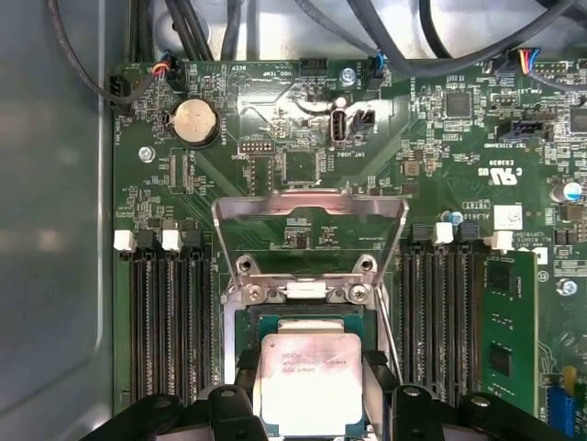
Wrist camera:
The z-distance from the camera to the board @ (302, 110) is seven inches.
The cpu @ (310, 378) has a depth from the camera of six inches.
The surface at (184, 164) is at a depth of seven inches.
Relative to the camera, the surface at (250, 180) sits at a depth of seven inches.
